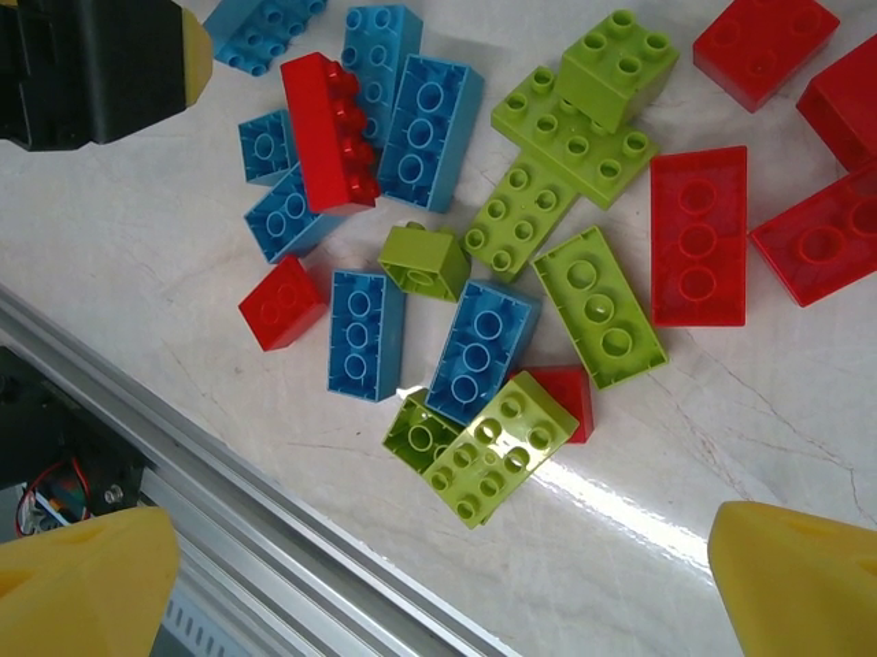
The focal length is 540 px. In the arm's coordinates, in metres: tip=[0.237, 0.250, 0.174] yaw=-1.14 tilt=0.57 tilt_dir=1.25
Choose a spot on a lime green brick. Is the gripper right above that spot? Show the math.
Lime green brick: pixel (500, 448)
Spot straight below the gripper: (587, 386)
Offset right in the image ≈ -0.030 m
Offset up in the image ≈ -0.022 m
Image right, in the arm's axes = (cos(yaw), sin(yaw)) = (cos(-1.14), sin(-1.14)) = (0.418, -0.909)
Image up, in the arm's axes = (-sin(yaw), cos(yaw)) = (0.909, 0.418)
Move = offset right × image right + offset up × image up = -0.030 × (0.418, -0.909) + (-0.022) × (0.909, 0.418) = (-0.033, 0.018) m
New position = tip + move = (0.237, 0.250) + (-0.033, 0.018) = (0.204, 0.268) m
Length of the move = √((-0.033)² + 0.018²) = 0.038 m
Lined up (within 0.02 m)? 0.038 ≥ 0.02, so no
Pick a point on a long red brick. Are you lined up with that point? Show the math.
Long red brick: pixel (700, 236)
Spot straight below the gripper: (587, 386)
Offset right in the image ≈ 0.041 m
Offset up in the image ≈ 0.060 m
Image right, in the arm's axes = (cos(yaw), sin(yaw)) = (cos(-1.14), sin(-1.14)) = (0.418, -0.909)
Image up, in the arm's axes = (-sin(yaw), cos(yaw)) = (0.909, 0.418)
Move = offset right × image right + offset up × image up = 0.041 × (0.418, -0.909) + 0.060 × (0.909, 0.418) = (0.072, -0.012) m
New position = tip + move = (0.237, 0.250) + (0.072, -0.012) = (0.309, 0.238) m
Length of the move = √(0.072² + (-0.012)²) = 0.073 m
Lined up (within 0.02 m)? 0.073 ≥ 0.02, so no
